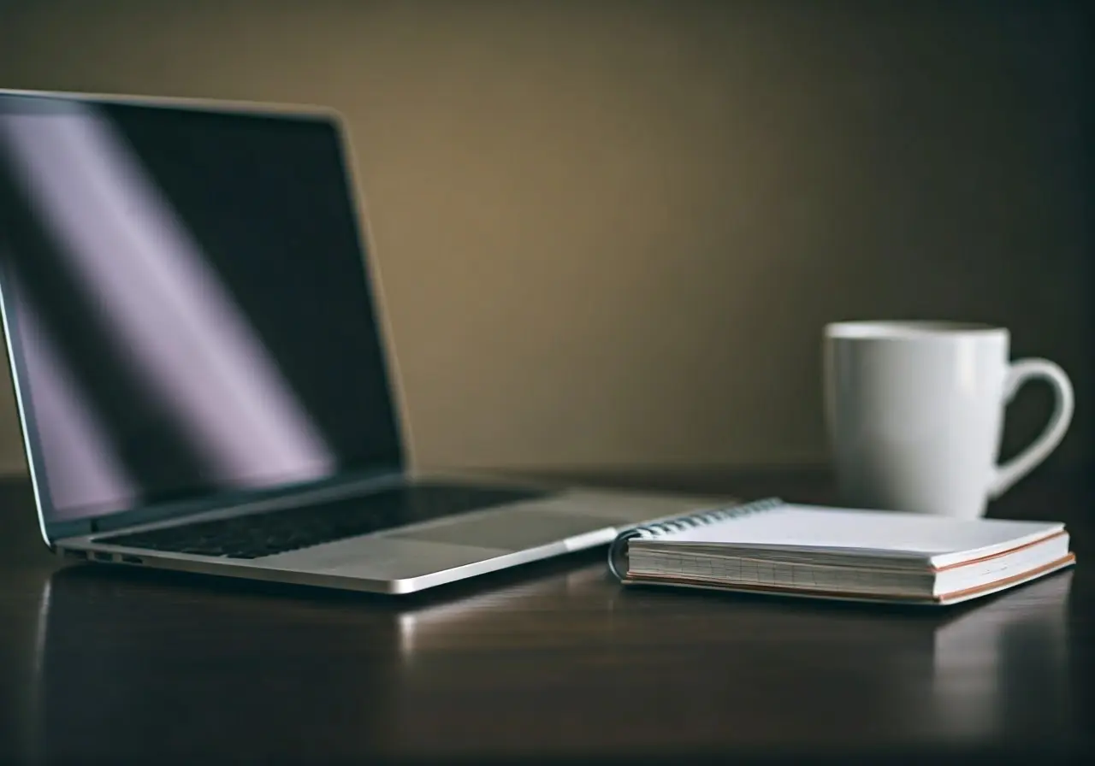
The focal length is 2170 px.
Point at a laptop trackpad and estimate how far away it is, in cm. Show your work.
Pixel: (508, 530)
Opposite edges: (387, 536), (606, 526)
Apparent span = √((606 - 387)² + (536 - 526)²) = 219 px
Real span ≈ 9.8 cm
Distance from the camera = focal length · real span / apparent span = 2170 · 9.8 / 219 = 97.1 cm
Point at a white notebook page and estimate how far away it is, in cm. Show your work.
Pixel: (867, 531)
Opposite edges: (659, 538), (1063, 527)
Apparent span = √((1063 - 659)² + (538 - 527)²) = 404 px
Real span ≈ 16.8 cm
Distance from the camera = focal length · real span / apparent span = 2170 · 16.8 / 404 = 90.2 cm
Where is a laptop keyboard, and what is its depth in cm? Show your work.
Pixel: (319, 520)
Opposite edges: (98, 539), (542, 493)
Apparent span = √((542 - 98)² + (539 - 493)²) = 446 px
Real span ≈ 20.4 cm
Distance from the camera = focal length · real span / apparent span = 2170 · 20.4 / 446 = 99.3 cm
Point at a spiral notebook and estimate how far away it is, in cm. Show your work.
Pixel: (839, 554)
Opposite edges: (609, 550), (1072, 557)
Apparent span = √((1072 - 609)² + (557 - 550)²) = 463 px
Real span ≈ 18.8 cm
Distance from the camera = focal length · real span / apparent span = 2170 · 18.8 / 463 = 88.1 cm
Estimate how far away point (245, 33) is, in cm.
135.3
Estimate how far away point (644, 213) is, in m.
1.381
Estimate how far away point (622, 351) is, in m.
1.389
